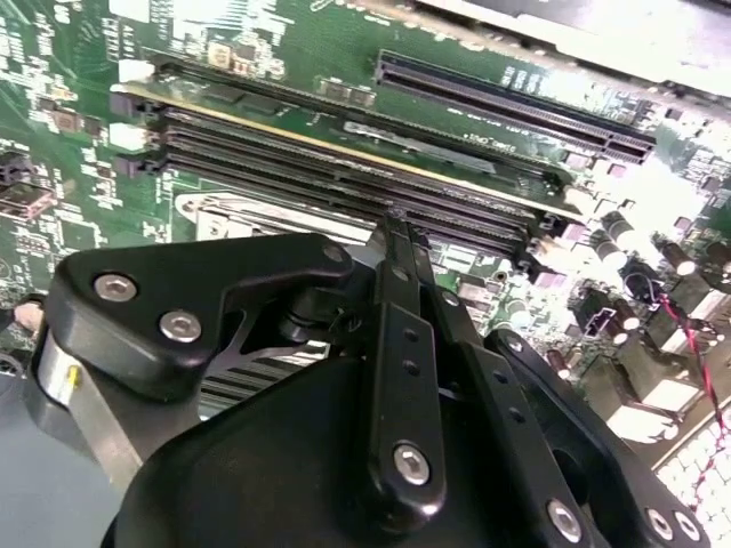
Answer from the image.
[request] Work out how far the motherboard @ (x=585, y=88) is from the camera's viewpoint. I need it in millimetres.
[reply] Close to 140 mm.
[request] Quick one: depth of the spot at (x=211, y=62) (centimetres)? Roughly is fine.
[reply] I'd estimate 14 cm.
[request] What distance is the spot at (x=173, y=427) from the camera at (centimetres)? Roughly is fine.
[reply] Depth: 7 cm.
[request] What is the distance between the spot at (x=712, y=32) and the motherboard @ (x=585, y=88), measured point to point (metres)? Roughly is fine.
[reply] Straight line: 0.07 m.
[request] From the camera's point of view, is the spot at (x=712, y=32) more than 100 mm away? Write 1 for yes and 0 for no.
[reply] 0
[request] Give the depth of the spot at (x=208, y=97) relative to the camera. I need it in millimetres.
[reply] Depth: 128 mm.
